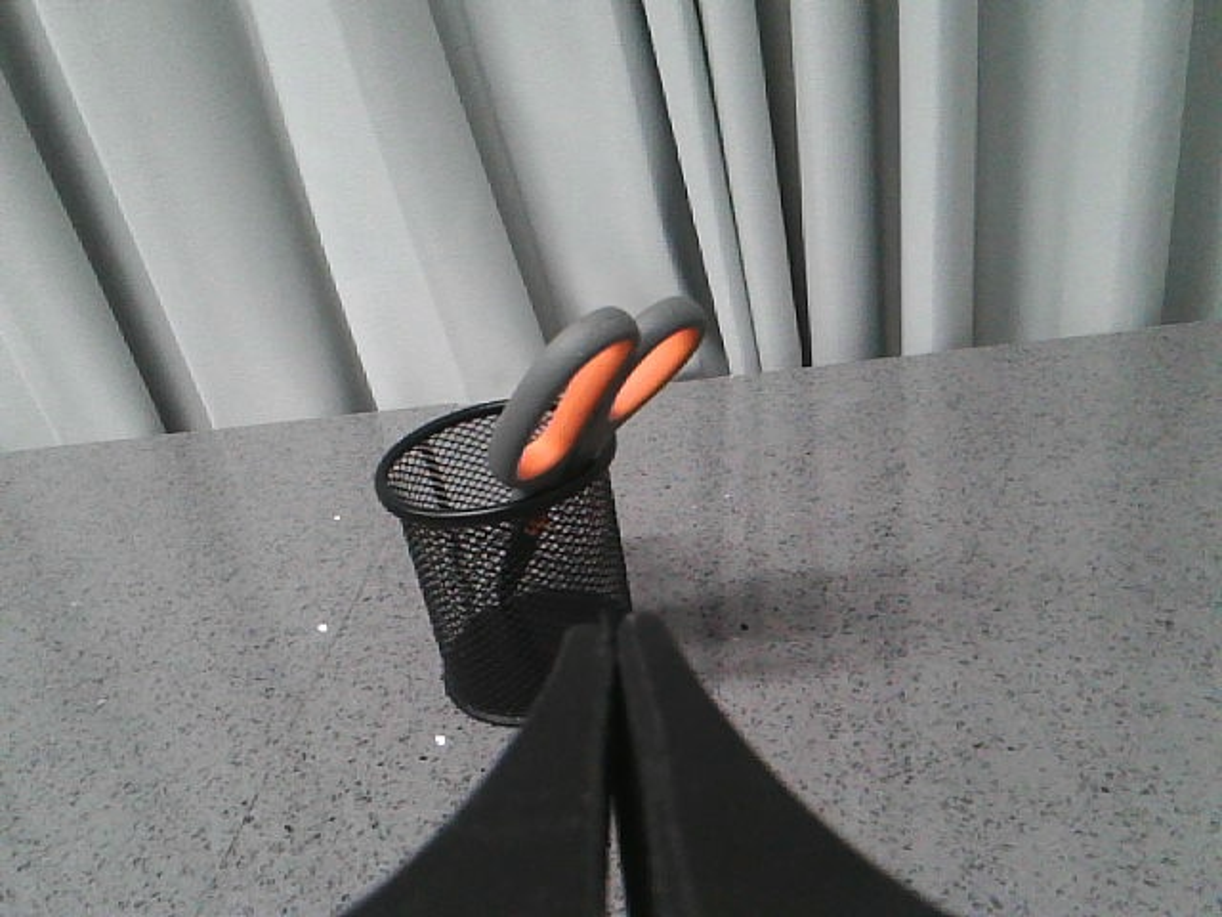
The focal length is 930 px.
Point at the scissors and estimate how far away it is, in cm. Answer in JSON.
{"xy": [608, 362], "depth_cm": 26.4}
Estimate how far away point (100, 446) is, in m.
0.654
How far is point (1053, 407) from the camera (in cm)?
50.4
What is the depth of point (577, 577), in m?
0.330
